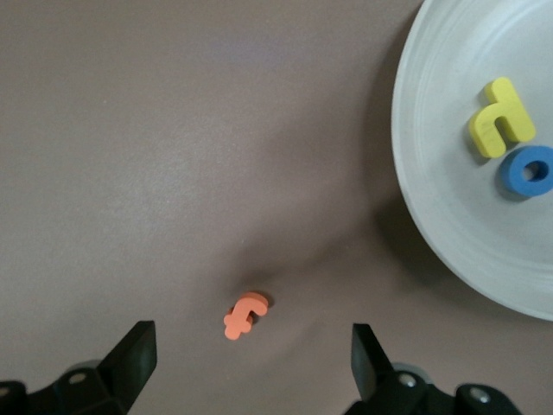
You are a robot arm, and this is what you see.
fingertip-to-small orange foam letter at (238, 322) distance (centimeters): 3.5
